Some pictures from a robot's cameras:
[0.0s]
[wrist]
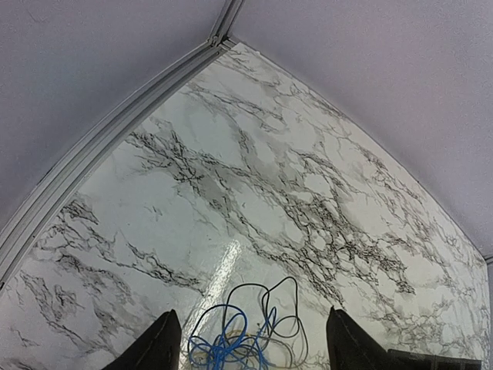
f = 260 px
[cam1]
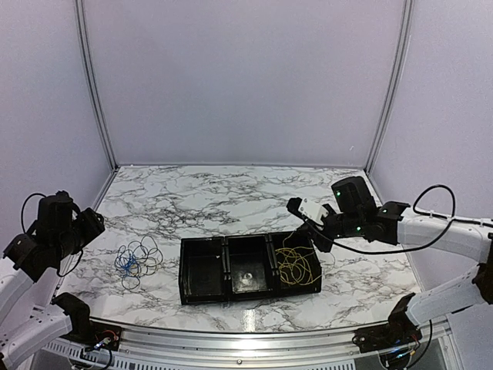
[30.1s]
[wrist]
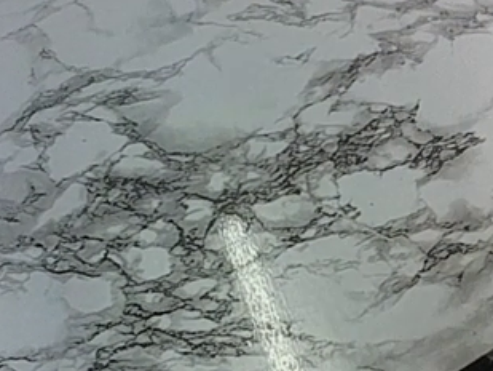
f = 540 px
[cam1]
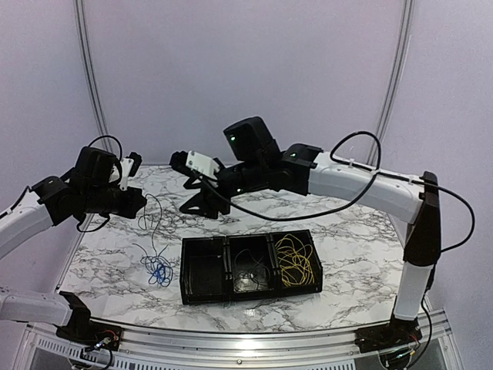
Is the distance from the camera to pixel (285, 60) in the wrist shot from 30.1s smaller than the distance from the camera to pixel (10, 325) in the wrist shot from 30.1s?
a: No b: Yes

a

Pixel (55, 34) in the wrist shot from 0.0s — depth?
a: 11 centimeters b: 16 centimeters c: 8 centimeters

b

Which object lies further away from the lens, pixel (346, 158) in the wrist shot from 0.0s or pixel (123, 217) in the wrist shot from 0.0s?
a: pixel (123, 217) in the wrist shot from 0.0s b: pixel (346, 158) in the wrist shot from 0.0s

b

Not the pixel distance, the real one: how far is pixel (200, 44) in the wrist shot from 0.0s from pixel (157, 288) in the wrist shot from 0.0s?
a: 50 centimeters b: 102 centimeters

a

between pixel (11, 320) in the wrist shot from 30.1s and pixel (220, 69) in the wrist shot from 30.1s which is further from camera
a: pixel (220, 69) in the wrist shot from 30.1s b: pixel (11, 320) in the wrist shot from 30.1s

a

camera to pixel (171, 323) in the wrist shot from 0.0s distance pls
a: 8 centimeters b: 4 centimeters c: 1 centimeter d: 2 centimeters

a

